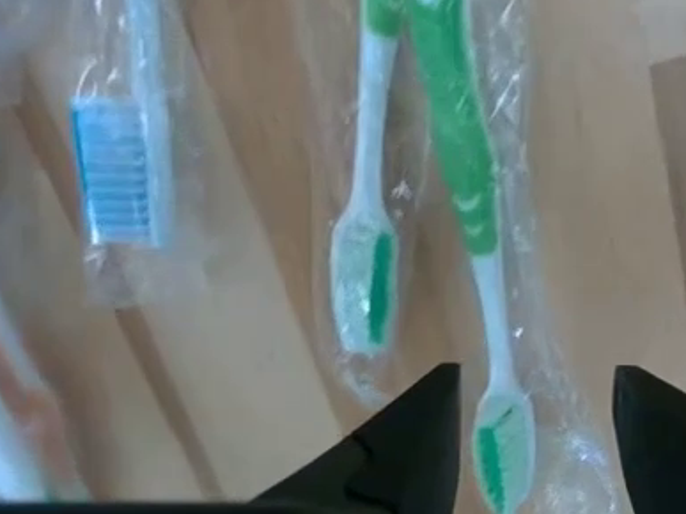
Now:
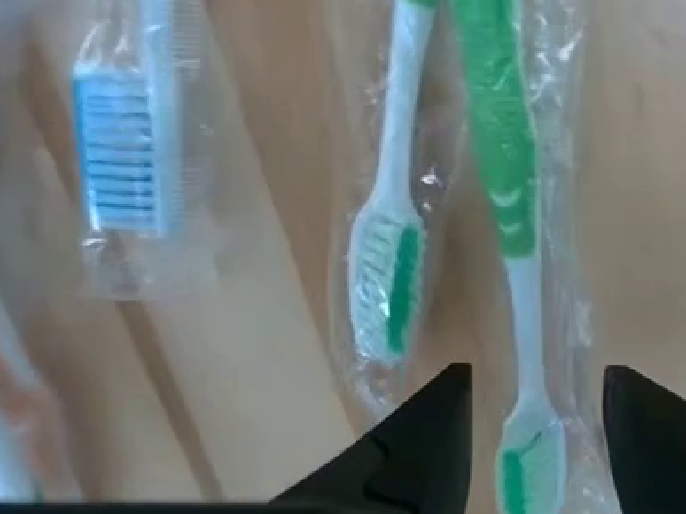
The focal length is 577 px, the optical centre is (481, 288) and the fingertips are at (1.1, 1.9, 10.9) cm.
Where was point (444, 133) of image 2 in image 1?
[410, 147]
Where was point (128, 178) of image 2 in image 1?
[125, 197]
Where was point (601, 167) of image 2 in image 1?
[552, 173]
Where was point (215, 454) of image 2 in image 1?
[212, 449]
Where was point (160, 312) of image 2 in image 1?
[154, 315]
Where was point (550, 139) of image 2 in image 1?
[506, 150]
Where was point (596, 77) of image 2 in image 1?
[543, 97]
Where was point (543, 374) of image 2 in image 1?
[510, 355]
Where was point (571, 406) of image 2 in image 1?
[539, 383]
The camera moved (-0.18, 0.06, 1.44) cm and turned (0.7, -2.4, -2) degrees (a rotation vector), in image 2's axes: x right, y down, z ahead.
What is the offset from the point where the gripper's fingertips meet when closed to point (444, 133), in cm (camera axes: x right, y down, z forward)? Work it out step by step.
Same point in image 1: (410, 147)
Lens distortion: small
Corrected for the turn = (410, 147) rotated by (-0.7, 2.4, 2) degrees = (439, 153)
Parallax in y = 153 − 133 = 20 px
Pixels from centre = 153 − 288 = -135 px
Depth = (focal length × move down − pixels from centre × move ahead) / parallax = (577 × 0.06 − (-135) × 1.44) / 20 = (34.62 − (-194.4)) / 20 = 229.02 / 20 = 11.5 cm
Right of the camera = (x − centre x) × depth / focal length = (444 − 481) × 11.5 / 577 = -0.7 cm
Down from the camera = (y − centre y) × depth / focal length = (133 − 288) × 11.5 / 577 = -3.1 cm
Offset = (right, down, depth) − fingertips = (-0.7, -3.1, 11.5) − (1.1, 1.9, 10.9) = (-1.8, -5.0, 0.6) cm
Between the fingers? no
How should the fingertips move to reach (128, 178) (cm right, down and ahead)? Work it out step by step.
Same point in image 1: (125, 197)
Lens distortion: small
Corrected for the turn = (125, 197) rotated by (-0.7, 2.4, 2) degrees = (161, 195)
Parallax in x = 161 − 128 = 33 px
Pixels from centre = 161 − 481 = -320 px
Depth = (focal length × move right − pixels from centre × move ahead) / parallax = (577 × (-0.18) − (-320) × 1.44) / 33 = (-103.86 − (-460.8)) / 33 = 356.94 / 33 = 10.8 cm
Right of the camera = (x − centre x) × depth / focal length = (128 − 481) × 10.8 / 577 = -6.6 cm
Down from the camera = (y − centre y) × depth / focal length = (178 − 288) × 10.8 / 577 = -2.1 cm
Offset = (right, down, depth) − fingertips = (-6.6, -2.1, 10.8) − (1.1, 1.9, 10.9) = (-7.7, -4.0, -0.1) cm
Between the fingers? no
